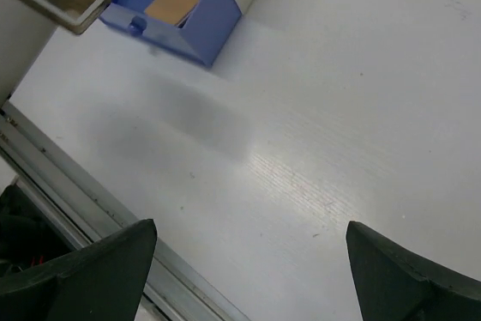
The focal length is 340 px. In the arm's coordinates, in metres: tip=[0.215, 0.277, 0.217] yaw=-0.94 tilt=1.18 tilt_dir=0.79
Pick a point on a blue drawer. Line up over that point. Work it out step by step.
Blue drawer: pixel (199, 17)
Spot straight below the gripper: (329, 259)
Offset right in the picture ≈ -0.119 m
Offset up in the picture ≈ 0.263 m
Picture right, in the arm's axes = (cos(yaw), sin(yaw)) = (cos(-0.94), sin(-0.94)) = (0.590, -0.808)
Picture up, in the arm's axes = (-sin(yaw), cos(yaw)) = (0.808, 0.590)
Move = offset right * picture right + offset up * picture up = -0.119 * (0.590, -0.808) + 0.263 * (0.808, 0.590) = (0.142, 0.251) m
Target = tip + move = (0.215, 0.277) + (0.142, 0.251) = (0.357, 0.528) m
Length of the move = sqrt(0.142^2 + 0.251^2) = 0.288 m
Lined up to begin with (within 0.02 m)? 0.288 >= 0.02, so no
